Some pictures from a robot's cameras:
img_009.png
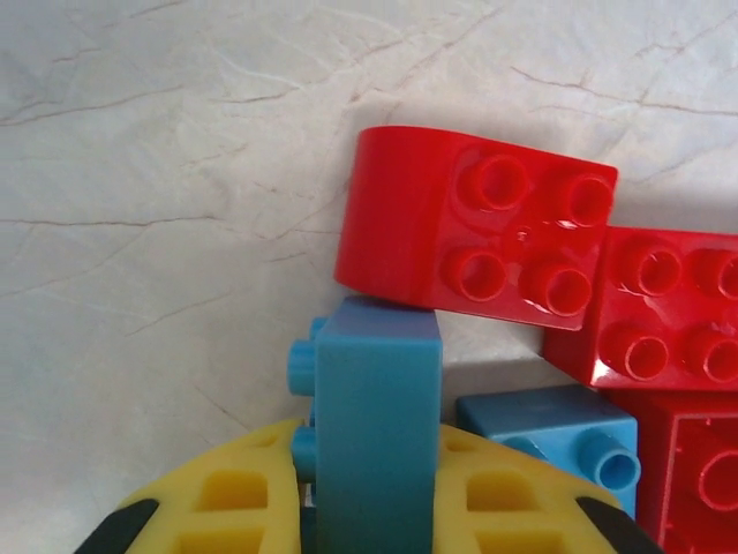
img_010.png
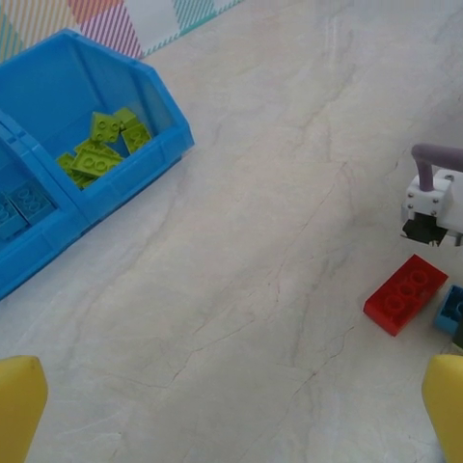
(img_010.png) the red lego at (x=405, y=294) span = 6.7 centimetres
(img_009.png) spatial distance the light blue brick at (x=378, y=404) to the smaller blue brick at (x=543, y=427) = 4.1 centimetres
